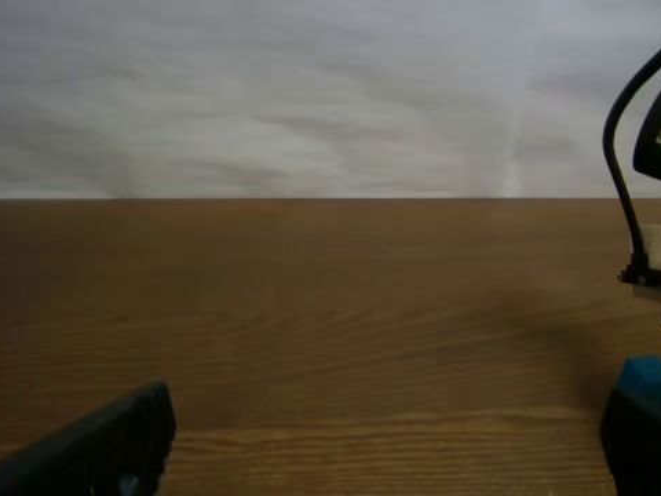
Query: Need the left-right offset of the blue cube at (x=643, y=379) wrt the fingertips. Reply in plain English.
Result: 6.9 inches to the right, roughly.
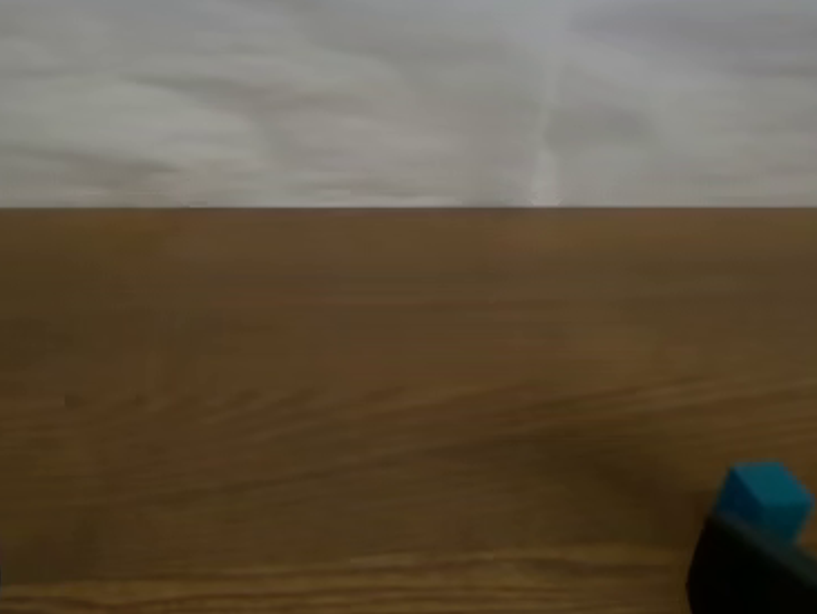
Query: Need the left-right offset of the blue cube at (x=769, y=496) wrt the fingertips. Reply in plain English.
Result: 7.2 inches to the right, roughly.
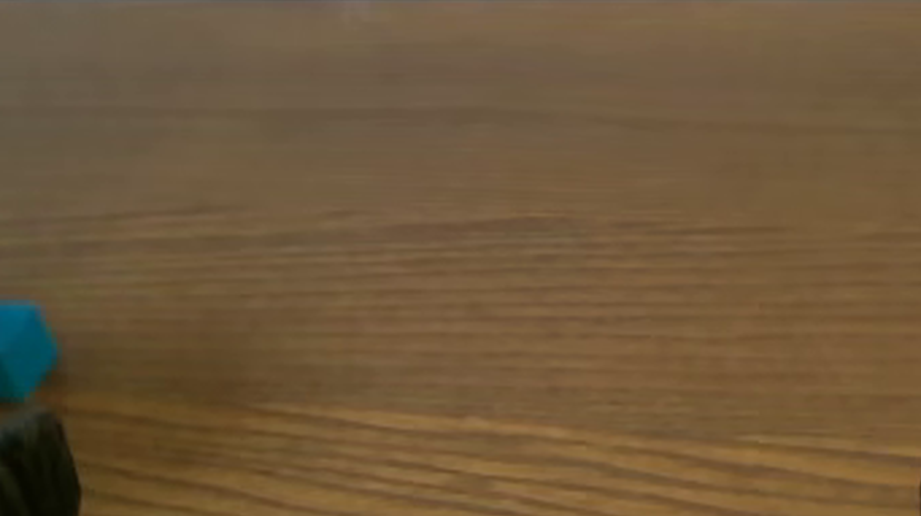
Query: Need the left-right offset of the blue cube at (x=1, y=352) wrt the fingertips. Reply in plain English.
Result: 7.5 inches to the left, roughly.
